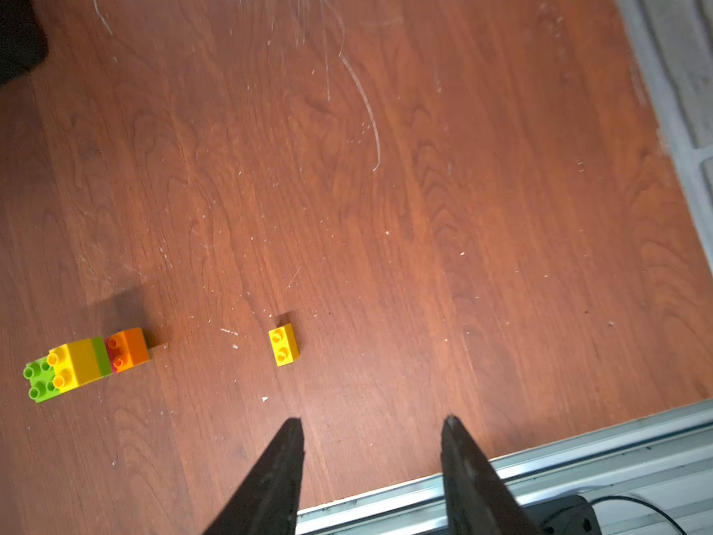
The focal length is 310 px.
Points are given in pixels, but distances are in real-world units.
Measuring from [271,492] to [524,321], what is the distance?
0.270 meters

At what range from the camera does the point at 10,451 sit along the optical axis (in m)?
0.350

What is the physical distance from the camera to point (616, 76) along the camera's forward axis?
262 mm

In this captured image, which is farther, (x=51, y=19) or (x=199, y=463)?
(x=51, y=19)

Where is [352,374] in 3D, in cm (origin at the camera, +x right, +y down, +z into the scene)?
(-0.3, 9.4, 29.4)

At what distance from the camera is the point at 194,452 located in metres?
0.319

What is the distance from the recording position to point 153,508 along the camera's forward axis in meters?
0.326

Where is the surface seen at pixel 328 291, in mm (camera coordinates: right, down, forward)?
(-26, 21, 296)

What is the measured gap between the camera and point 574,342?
0.270 m

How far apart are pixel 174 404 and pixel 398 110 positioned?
13.70 inches

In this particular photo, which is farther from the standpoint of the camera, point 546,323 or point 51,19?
point 51,19

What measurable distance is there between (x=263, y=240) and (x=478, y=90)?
24.6 cm

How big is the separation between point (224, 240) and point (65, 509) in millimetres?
310

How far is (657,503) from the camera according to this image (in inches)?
10.32

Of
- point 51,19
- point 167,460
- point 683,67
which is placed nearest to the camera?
point 683,67

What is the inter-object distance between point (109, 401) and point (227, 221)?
0.211 meters

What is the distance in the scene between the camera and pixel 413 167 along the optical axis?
0.948ft

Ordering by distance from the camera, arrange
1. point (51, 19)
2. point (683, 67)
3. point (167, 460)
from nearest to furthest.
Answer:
point (683, 67), point (167, 460), point (51, 19)

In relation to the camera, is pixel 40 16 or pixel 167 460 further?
pixel 40 16

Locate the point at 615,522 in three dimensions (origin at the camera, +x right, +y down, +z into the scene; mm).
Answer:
(231, 211, 265)

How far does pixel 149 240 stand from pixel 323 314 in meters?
0.191

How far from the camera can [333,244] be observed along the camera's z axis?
29.5 centimetres

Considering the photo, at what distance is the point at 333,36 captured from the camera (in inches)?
11.89
